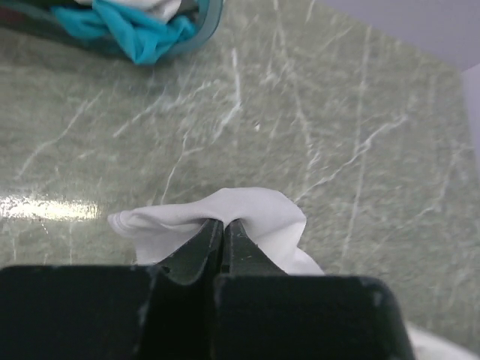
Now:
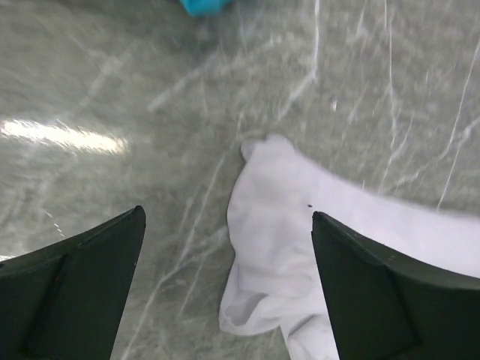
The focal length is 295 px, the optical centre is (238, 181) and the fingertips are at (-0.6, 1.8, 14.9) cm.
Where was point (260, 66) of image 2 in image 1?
[196, 102]
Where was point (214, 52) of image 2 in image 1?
[161, 95]
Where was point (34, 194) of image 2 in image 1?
[25, 202]
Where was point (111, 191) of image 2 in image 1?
[86, 197]
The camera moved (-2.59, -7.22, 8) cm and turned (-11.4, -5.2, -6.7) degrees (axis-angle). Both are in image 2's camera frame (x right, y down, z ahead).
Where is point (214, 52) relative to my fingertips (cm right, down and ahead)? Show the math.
Same point in image 1: (161, 95)
Lens distortion: small
With the camera's turn undone = (161, 95) rotated by (11.4, 5.2, 6.7) degrees = (198, 21)
Shift in y = 21 - 52 = -31 px
Pixels from centre = 21 - 181 = -160 px
Depth = (focal length * move down - pixels from centre * move ahead) / shift = (295 * (-7.22) - (-160) * 8) / (-31) = (-2129.9 - (-1280)) / (-31) = -849.9 / (-31) = 27.4 cm
Right of the camera ~ -2.3 cm
Down from the camera ~ -12.2 cm
From the fingertips = (right, down, depth) - fingertips = (-2.3, -12.2, 27.4) - (-0.6, 1.8, 14.9) = (-1.7, -14.0, 12.5) cm
Would closing now pinch that exact spot? no
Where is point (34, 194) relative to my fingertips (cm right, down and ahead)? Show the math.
Same point in image 1: (25, 202)
Lens distortion: small
With the camera's turn undone = (25, 202) rotated by (11.4, 5.2, 6.7) degrees = (63, 121)
Shift in y = 121 - 194 = -73 px
Pixels from centre = 121 - 181 = -60 px
Depth = (focal length * move down - pixels from centre * move ahead) / shift = (295 * (-7.22) - (-60) * 8) / (-73) = (-2129.9 - (-480)) / (-73) = -1649.9 / (-73) = 22.6 cm
Right of the camera ~ -15.9 cm
Down from the camera ~ 1.0 cm
From the fingertips = (right, down, depth) - fingertips = (-15.9, 1.0, 22.6) - (-0.6, 1.8, 14.9) = (-15.3, -0.8, 7.7) cm
Would closing now pinch that exact spot? no
